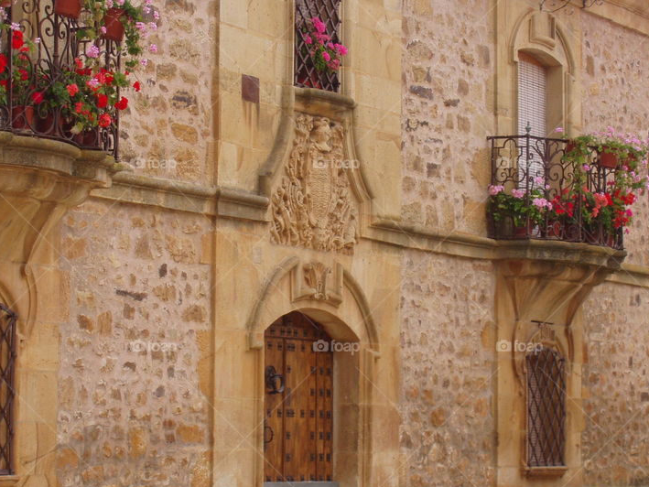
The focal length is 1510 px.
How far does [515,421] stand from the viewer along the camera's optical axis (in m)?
16.7

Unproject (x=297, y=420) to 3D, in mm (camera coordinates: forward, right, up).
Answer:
(14535, -263, -1697)

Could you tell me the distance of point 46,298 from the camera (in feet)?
38.5

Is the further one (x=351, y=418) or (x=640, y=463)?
(x=640, y=463)

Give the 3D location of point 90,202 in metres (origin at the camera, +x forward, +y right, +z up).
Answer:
(12.20, -1.89, 0.33)

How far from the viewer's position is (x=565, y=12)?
1819 centimetres

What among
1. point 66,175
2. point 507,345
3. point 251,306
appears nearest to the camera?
point 66,175

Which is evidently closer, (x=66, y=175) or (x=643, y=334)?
(x=66, y=175)

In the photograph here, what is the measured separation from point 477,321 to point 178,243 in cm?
462

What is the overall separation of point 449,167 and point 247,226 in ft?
11.0

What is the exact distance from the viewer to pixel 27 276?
11.6 meters

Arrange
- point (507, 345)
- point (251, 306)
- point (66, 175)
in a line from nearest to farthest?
point (66, 175) < point (251, 306) < point (507, 345)

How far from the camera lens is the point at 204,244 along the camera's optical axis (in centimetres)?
1323

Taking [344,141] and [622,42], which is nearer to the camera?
[344,141]

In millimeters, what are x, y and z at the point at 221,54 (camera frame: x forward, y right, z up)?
(13479, -923, 1686)

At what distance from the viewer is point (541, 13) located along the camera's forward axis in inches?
698

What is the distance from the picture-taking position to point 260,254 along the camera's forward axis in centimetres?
1375

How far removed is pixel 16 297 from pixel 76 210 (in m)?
0.96

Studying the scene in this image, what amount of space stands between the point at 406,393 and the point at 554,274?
2.38 meters

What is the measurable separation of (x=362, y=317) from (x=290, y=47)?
2735 mm

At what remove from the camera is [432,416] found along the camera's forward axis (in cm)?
1572

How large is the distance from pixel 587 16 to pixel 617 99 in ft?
3.92

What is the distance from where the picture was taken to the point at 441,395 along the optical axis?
52.1 ft
